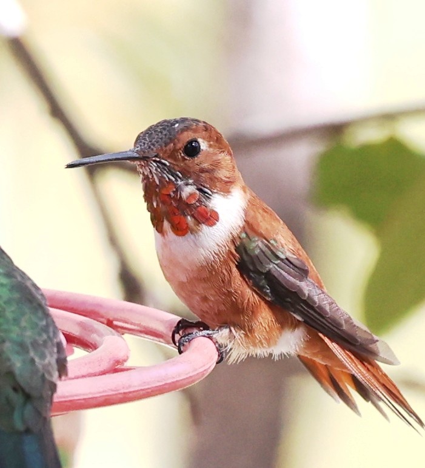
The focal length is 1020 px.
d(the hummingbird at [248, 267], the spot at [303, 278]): 0.01 metres
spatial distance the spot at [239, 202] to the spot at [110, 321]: 0.04 metres
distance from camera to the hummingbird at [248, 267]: 0.18 metres
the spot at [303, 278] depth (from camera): 0.19 metres
